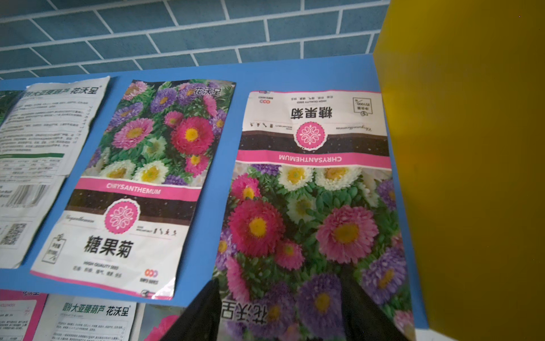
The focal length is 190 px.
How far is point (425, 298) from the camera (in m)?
0.10
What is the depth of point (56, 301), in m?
0.26
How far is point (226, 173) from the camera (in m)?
0.15
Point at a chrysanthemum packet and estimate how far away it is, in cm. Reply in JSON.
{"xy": [120, 230], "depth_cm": 13.9}
